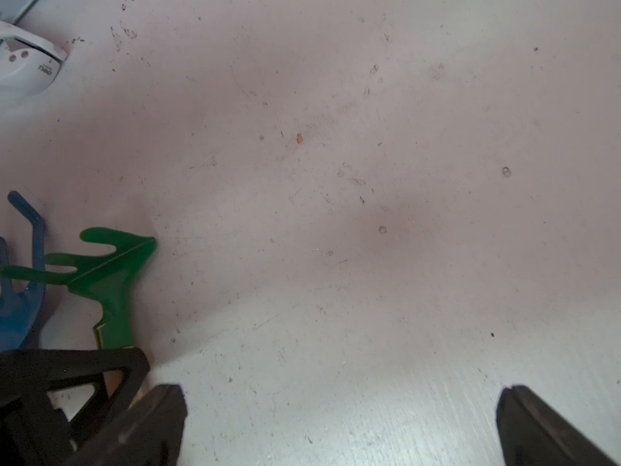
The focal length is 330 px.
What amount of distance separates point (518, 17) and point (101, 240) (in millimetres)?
294

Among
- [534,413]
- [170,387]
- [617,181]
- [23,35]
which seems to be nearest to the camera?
[534,413]

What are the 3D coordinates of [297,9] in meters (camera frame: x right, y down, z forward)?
(-0.008, -0.146, 0.225)

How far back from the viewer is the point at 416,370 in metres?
0.179

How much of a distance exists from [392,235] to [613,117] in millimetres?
140

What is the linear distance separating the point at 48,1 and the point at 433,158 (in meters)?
0.332

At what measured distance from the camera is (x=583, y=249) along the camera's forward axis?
16.2cm

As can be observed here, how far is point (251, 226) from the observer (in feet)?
0.706

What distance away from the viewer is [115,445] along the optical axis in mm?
78

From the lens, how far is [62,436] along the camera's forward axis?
159mm

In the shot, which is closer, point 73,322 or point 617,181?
point 617,181

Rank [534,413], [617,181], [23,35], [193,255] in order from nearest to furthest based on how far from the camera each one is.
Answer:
[534,413], [617,181], [193,255], [23,35]

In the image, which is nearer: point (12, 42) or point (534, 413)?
point (534, 413)

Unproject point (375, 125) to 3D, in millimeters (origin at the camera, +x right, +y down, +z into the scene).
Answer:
(42, -63, 201)

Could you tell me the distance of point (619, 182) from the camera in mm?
161

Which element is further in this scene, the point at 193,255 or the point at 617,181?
the point at 193,255

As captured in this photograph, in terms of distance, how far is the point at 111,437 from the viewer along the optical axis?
0.263ft

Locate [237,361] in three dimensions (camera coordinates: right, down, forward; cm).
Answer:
(-4.3, 7.2, 20.8)

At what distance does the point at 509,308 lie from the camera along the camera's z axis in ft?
0.556

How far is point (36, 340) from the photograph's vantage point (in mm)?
248

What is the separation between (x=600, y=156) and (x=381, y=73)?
0.136 meters

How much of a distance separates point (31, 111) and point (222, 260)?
0.653 feet

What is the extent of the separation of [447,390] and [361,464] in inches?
2.39
